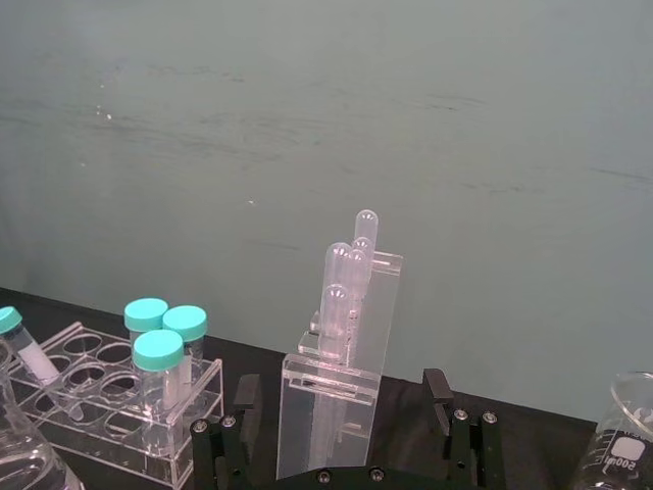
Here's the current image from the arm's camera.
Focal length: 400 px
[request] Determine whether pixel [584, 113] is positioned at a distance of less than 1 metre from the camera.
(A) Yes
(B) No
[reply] (A)
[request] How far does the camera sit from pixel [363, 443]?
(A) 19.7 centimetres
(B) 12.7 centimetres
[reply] (A)
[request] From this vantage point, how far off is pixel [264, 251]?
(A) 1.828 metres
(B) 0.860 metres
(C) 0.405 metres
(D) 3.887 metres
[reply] (B)
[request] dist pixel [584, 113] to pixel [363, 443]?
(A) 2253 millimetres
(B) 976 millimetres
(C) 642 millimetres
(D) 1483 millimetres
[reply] (C)
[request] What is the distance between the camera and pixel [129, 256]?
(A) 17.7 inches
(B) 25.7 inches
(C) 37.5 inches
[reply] (C)
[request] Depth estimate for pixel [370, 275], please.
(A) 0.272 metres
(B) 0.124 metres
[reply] (A)
